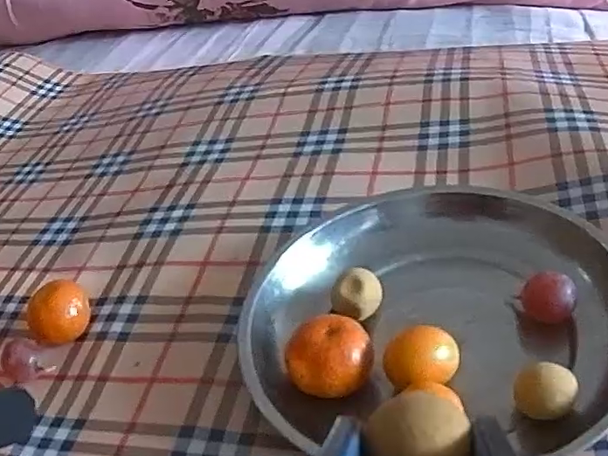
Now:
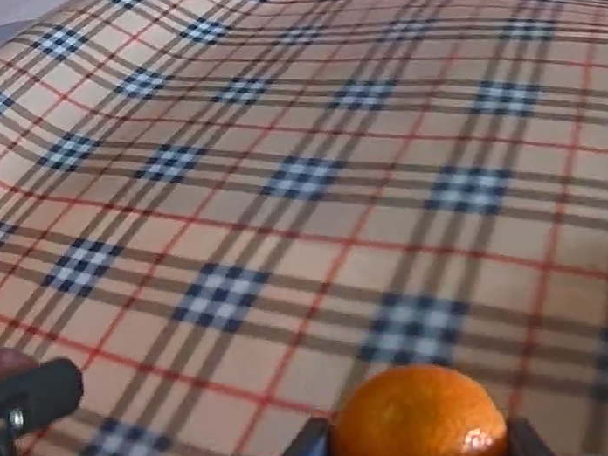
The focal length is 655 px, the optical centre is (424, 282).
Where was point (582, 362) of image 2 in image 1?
[213, 321]
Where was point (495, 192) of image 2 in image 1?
[181, 220]
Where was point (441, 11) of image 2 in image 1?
[180, 89]
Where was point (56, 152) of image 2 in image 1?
out of view
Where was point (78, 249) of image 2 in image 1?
out of view
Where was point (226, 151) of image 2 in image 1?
[12, 219]
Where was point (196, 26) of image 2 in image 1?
[0, 125]
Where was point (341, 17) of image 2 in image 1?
[108, 103]
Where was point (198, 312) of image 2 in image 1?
out of view
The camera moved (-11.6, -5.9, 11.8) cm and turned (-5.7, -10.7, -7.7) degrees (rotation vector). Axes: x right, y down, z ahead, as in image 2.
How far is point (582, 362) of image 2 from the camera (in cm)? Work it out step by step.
Same point in image 1: (213, 321)
Lens distortion: too large to triangulate
Estimated depth ≈ 26.5 cm
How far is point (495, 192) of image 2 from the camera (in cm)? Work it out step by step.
Same point in image 1: (181, 220)
Lens distortion: too large to triangulate
Estimated depth ≈ 34.5 cm
